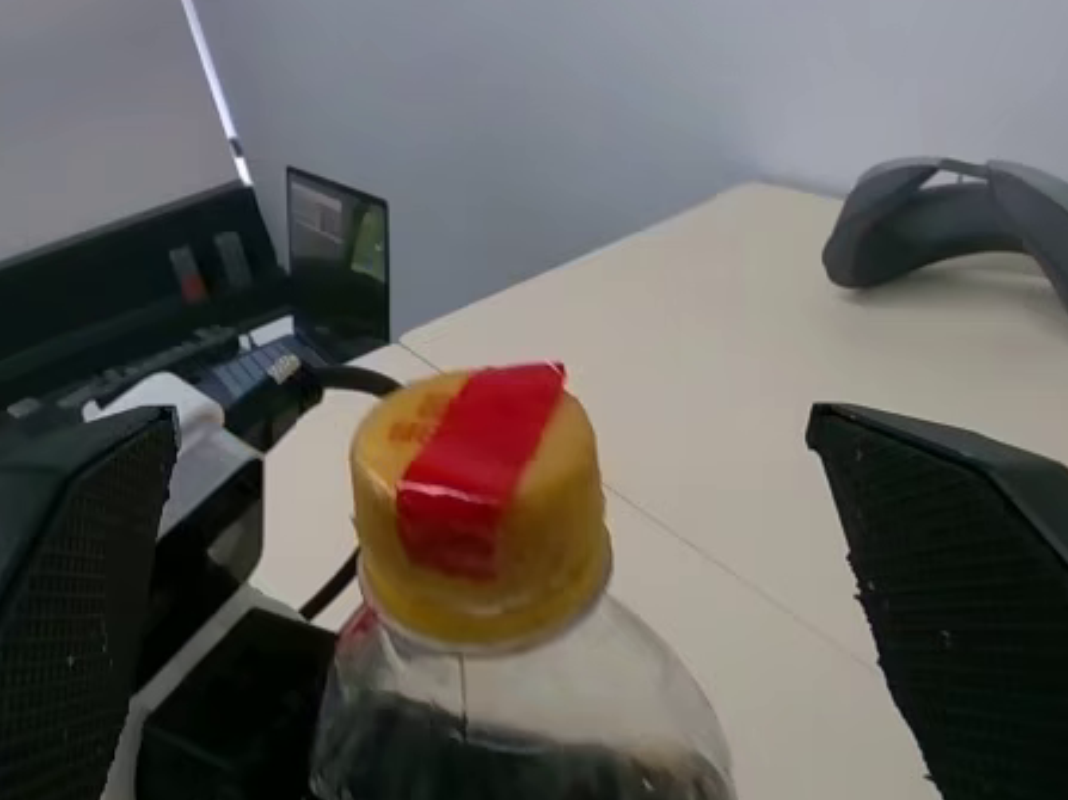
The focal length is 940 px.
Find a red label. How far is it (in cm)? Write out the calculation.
Pixel: (455, 490)
Endpoints: (426, 441), (520, 476)
Size in the image = sqrt((520 - 426)^2 + (476 - 441)^2) = 100 px
Actual size ≈ 1.0 cm
Distance from the camera = focal length * actual size / size in the image = 940 * 1.0 / 100 = 9.4 cm
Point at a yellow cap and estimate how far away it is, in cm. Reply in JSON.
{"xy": [488, 550], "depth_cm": 9.2}
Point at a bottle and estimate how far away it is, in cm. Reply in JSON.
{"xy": [476, 626], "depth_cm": 9.8}
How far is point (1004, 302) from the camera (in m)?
0.56
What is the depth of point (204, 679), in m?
0.18
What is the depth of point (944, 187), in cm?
58.1
